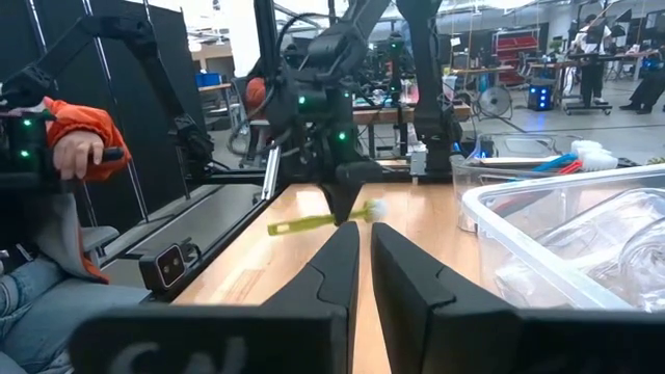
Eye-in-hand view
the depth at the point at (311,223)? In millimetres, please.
598 millimetres from the camera.
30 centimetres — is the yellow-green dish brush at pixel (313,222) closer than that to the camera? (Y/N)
N
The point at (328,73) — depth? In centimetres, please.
44.3 centimetres or so.
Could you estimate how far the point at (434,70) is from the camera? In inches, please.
It's roughly 25.7 inches from the lens.
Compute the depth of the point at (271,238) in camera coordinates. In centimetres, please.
Close to 57.6 centimetres.
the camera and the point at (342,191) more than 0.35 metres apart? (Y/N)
Y
